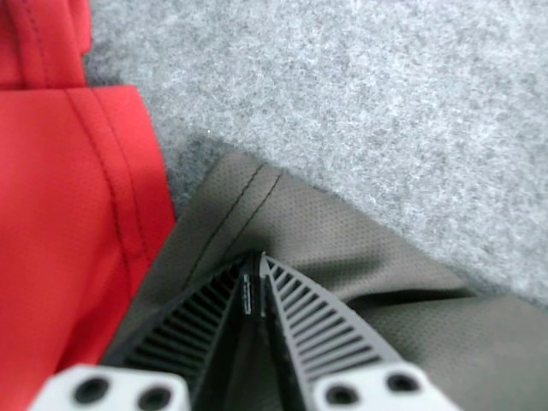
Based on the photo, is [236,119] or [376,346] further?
[236,119]

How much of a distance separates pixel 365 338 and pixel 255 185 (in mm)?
64

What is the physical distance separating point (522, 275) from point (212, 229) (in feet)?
0.408

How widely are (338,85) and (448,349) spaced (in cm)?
10.3

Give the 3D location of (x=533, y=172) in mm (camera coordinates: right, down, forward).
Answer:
(107, -12, 155)

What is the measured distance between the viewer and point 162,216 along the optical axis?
0.137 m

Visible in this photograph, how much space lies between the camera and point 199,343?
89mm

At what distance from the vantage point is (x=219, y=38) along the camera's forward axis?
0.470 ft

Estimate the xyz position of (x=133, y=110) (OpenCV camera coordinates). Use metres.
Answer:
(-0.046, -0.032, 0.134)

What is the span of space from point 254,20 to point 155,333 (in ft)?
0.374

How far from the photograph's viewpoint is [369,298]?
136 mm

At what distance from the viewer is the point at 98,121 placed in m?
0.129

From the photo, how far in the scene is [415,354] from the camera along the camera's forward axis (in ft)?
0.435

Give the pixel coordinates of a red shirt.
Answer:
[61,214]

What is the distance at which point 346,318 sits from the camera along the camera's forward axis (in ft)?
0.301

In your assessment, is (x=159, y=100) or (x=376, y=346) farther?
(x=159, y=100)

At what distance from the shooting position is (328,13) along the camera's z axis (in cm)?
14.7

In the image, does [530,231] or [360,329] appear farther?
[530,231]
